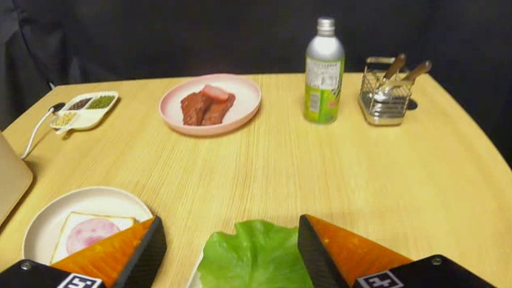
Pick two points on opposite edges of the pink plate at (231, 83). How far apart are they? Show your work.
Actual span: about 20.0 cm
Edges: (159, 104), (260, 104)
Span in pixels = 260 - 159 = 101 px
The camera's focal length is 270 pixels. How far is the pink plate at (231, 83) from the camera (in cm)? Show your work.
Distance from the camera = focal length * actual span / span in pixels = 270 * 20.0 / 101 = 53.5 cm
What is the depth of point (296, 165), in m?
0.35
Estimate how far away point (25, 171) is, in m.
0.35
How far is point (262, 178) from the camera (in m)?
0.34
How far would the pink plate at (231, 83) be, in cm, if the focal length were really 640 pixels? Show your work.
Distance from the camera = focal length * actual span / span in pixels = 640 * 20.0 / 101 = 126.7 cm
